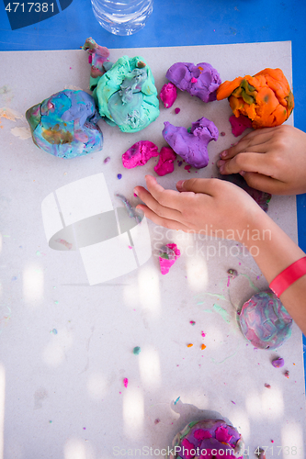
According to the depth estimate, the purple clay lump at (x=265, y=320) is 352 mm from the camera.
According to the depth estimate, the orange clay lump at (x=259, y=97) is 326 mm from the camera.
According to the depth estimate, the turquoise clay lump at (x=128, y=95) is 327 mm from the camera.
